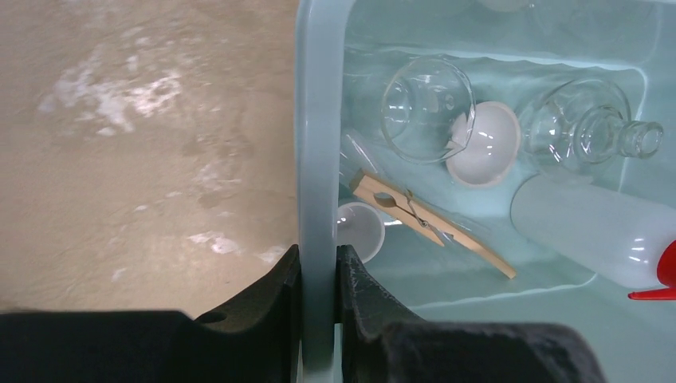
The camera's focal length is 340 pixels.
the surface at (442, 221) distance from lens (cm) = 23.6
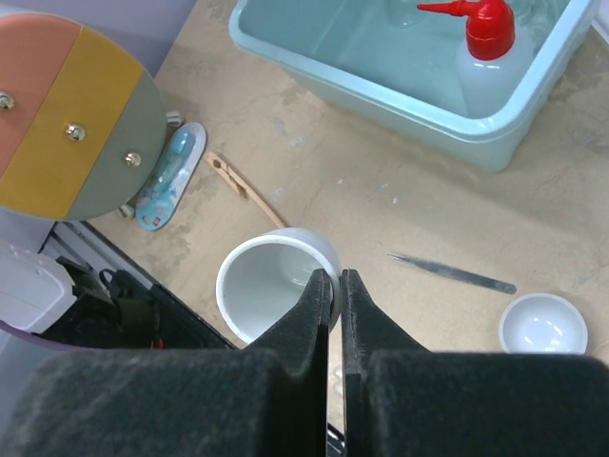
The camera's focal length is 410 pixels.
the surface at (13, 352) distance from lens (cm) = 69.2
